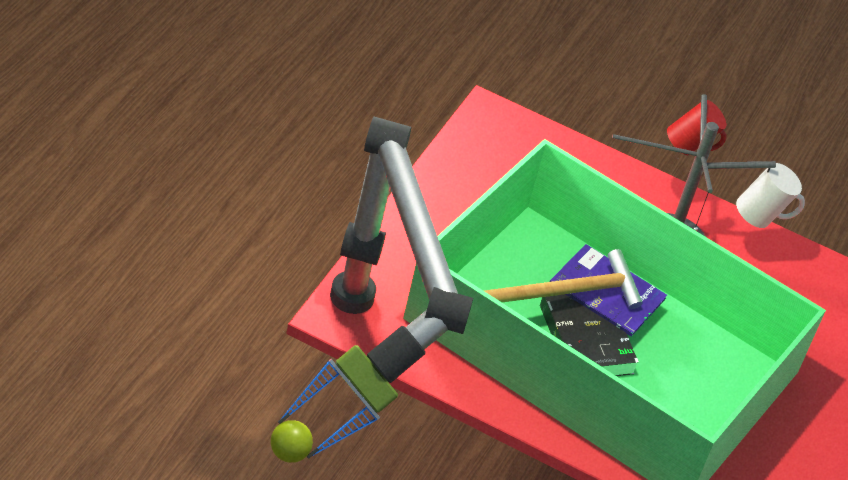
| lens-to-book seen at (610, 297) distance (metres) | 3.8 |
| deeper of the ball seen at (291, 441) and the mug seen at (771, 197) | mug |
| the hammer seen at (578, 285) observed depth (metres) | 3.7 |
